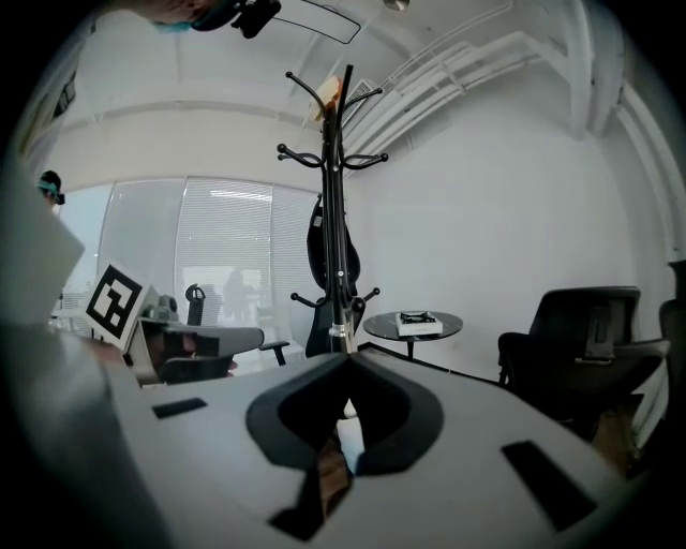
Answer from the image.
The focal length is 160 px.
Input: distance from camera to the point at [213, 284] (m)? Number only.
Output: 1.42
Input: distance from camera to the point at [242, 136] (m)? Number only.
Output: 1.56
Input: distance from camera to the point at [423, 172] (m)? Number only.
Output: 1.58
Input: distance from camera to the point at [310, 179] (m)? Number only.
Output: 2.07
